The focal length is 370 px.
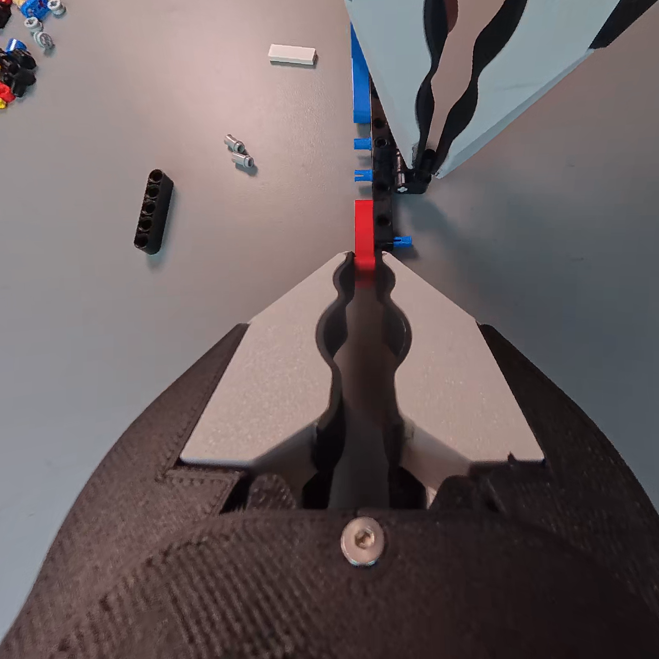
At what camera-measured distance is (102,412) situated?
0.164 meters

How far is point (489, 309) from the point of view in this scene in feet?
0.474

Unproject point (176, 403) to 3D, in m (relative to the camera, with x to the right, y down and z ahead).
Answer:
(-0.030, 0.014, 0.080)

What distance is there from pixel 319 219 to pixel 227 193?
47 mm

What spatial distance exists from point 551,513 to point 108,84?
25.8cm

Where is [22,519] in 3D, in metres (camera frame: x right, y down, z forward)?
(-0.115, 0.070, 0.162)

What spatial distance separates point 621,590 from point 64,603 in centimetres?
7.1

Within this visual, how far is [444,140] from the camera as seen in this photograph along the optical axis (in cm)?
11.2

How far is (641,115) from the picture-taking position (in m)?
0.145

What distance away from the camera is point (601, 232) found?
0.141 meters

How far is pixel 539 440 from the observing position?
0.067 meters

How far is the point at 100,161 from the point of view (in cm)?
18.6

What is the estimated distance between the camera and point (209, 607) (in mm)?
50

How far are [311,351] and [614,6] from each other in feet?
0.332

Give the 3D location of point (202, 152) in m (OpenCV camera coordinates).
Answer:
(-0.061, -0.088, 0.178)

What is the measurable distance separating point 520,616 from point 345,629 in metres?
0.021

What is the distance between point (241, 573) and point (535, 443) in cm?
5.2

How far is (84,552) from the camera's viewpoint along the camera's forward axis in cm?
6.0
